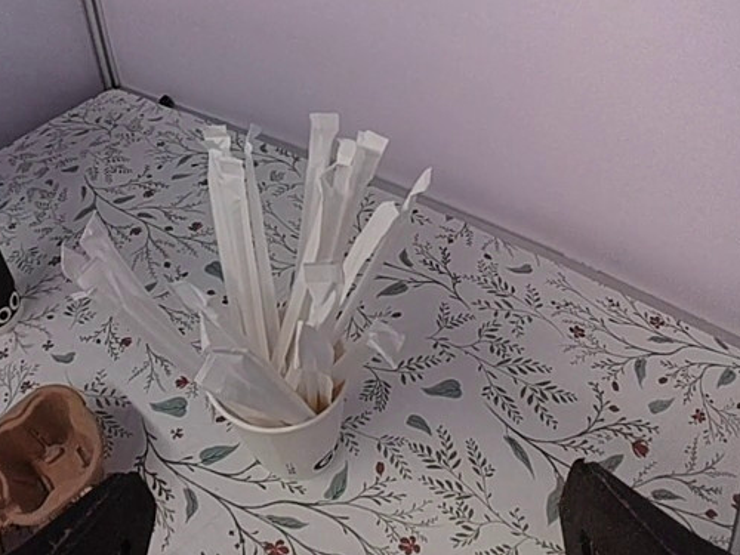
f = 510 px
* **farther of the surface at (0,165) and the surface at (721,18):** surface at (0,165)
